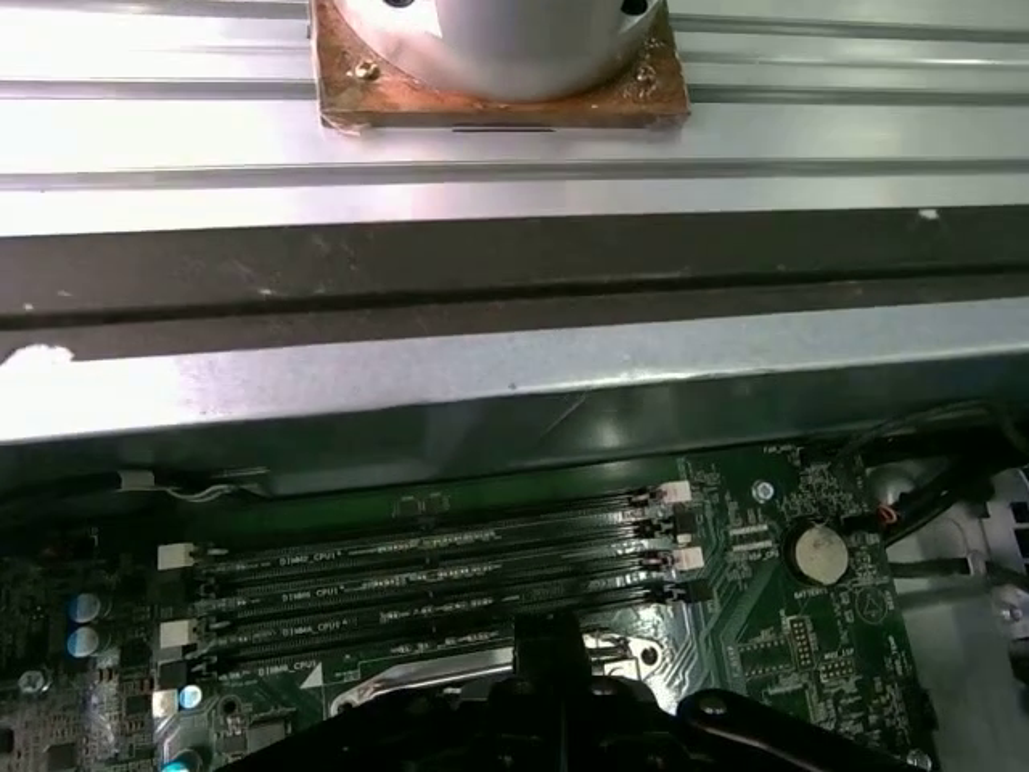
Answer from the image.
- What width must the gripper clear to close on the coin battery in millimetres? Roughly is fine.
- About 21 mm, judging by the image.
